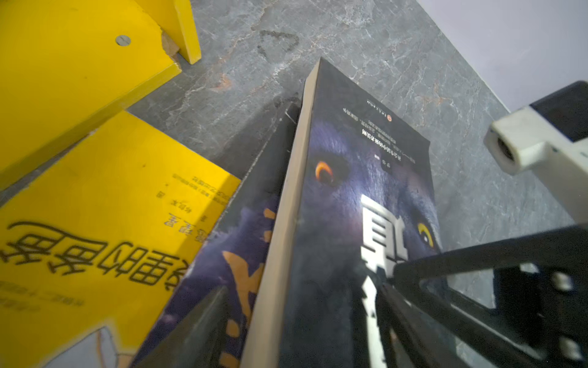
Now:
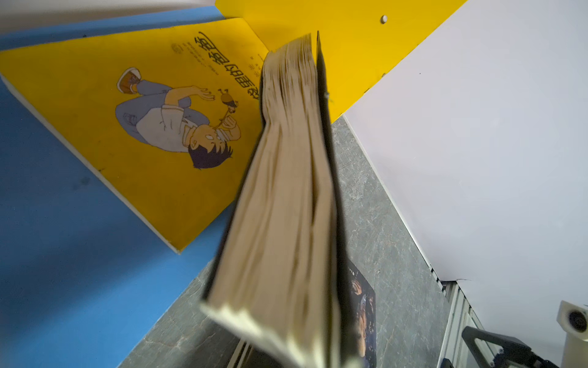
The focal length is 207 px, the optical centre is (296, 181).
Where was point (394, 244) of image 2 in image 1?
[449, 101]
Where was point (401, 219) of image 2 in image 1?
[465, 61]
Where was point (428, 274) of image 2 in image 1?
hidden
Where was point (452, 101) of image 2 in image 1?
out of view
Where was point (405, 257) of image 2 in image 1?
[475, 123]
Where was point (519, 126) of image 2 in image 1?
out of view
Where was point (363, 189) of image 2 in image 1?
[372, 8]
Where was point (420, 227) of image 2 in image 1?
[510, 66]
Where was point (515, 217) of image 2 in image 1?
out of view
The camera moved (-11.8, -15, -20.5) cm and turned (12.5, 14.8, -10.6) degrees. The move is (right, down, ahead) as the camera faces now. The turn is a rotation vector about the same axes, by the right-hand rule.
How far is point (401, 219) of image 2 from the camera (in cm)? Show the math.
Same point in image 1: (465, 61)
Lens distortion: small, but non-square pixels can throw off triangulation
Depth by eye ~ 58.3 cm
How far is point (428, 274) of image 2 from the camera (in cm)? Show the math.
Same point in image 1: hidden, so can't triangulate
Depth by eye ~ 56.0 cm
